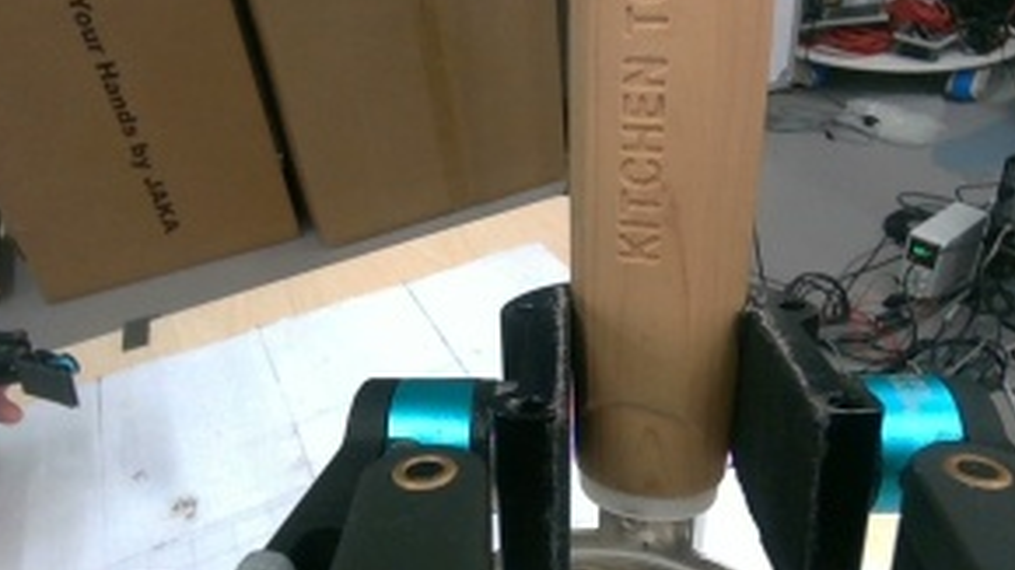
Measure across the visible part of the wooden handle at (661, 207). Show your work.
Actual span ≈ 2.2 cm
Endpoints: (576, 204), (754, 212)
Apparent span = √((754 − 576)² + (212 − 204)²) = 178 px
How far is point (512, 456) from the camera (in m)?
0.08
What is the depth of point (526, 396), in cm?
8.0
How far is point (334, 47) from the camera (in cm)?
179.4
